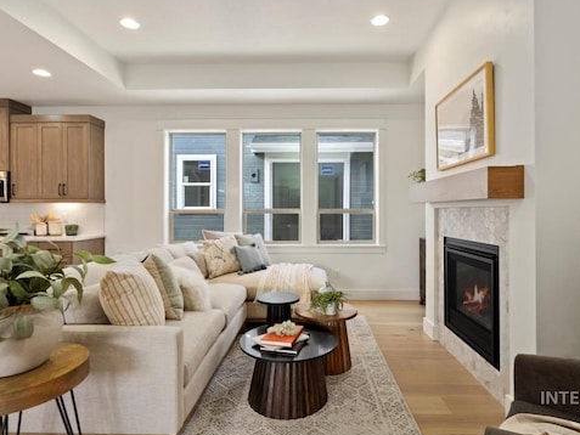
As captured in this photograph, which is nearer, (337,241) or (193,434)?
(193,434)

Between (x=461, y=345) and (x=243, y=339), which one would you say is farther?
(x=461, y=345)

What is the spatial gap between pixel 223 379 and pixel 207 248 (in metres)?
1.79

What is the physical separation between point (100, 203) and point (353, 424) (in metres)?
4.50

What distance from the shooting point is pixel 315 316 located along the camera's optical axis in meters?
2.74

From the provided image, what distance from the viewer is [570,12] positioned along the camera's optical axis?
187cm

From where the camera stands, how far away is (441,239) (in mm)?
3361

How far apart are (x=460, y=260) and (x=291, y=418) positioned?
1822 mm

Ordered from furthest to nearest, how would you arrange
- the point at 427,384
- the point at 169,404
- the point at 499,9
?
the point at 427,384
the point at 499,9
the point at 169,404

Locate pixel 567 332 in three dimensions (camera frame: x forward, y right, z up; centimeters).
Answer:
(193, 149, -62)

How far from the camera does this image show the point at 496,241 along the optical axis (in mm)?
2349

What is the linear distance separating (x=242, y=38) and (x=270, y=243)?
2.71 metres

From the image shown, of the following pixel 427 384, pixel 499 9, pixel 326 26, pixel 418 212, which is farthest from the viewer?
pixel 418 212

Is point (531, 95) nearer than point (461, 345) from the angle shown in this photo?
Yes

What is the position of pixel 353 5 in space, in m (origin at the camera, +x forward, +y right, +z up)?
(3.01, 0.54, 1.80)

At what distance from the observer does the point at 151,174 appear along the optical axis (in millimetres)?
5207

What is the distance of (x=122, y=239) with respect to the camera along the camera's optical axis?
5.26 meters

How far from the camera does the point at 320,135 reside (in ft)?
17.1

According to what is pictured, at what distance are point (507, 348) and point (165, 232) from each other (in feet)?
14.4

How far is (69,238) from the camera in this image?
15.3ft

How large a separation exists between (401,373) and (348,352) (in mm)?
430

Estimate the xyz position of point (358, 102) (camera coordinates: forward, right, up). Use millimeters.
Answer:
(4876, 933, 1567)

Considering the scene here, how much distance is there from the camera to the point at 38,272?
4.69ft
